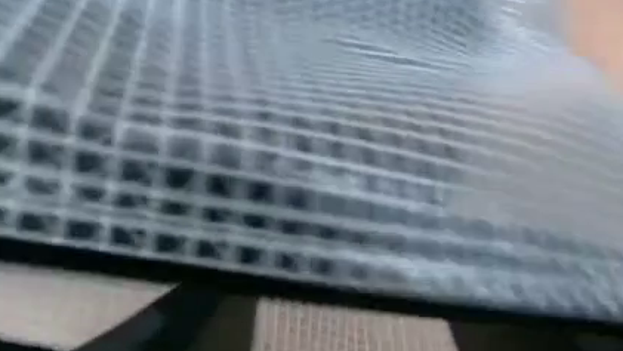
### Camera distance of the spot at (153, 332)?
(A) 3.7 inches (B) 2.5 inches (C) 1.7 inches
(B) 2.5 inches

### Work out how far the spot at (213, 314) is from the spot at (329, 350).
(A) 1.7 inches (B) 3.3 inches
(B) 3.3 inches

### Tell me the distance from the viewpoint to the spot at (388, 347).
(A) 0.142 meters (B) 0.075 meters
(A) 0.142 meters

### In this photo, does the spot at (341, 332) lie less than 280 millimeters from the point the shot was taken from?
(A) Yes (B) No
(A) Yes

